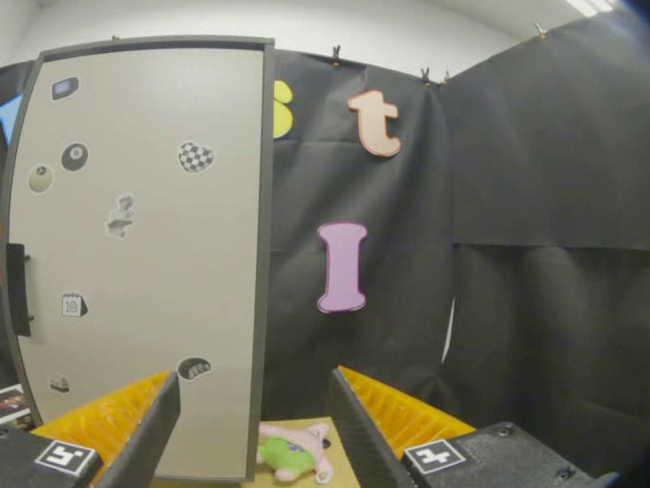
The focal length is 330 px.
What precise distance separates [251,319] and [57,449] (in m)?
0.371

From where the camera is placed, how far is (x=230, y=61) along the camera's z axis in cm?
39.9

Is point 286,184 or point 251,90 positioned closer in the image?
point 251,90

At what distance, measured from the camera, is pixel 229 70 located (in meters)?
0.398

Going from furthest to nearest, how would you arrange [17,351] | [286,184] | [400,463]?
[286,184]
[17,351]
[400,463]

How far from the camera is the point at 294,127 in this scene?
97.8 centimetres

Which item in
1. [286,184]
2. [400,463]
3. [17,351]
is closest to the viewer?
[400,463]

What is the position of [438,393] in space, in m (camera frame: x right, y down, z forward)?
(0.492, 0.661, 1.141)

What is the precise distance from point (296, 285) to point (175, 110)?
74.3 cm

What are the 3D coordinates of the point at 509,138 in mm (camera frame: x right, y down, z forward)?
(609, -376, 876)

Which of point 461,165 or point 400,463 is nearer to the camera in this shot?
point 400,463

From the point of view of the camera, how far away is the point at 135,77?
0.359m

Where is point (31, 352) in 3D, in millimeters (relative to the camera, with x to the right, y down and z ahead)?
(-426, 188, 317)

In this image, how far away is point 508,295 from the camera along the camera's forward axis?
0.932 meters

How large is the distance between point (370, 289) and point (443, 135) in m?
0.711

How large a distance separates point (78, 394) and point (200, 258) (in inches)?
12.67

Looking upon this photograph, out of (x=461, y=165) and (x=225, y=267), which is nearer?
(x=225, y=267)

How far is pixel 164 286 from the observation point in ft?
1.246

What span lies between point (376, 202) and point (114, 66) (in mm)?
861

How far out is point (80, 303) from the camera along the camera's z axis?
34.4 cm

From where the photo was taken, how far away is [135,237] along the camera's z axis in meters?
0.366

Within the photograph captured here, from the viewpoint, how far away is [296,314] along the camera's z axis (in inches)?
40.56

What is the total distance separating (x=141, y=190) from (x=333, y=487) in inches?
30.47
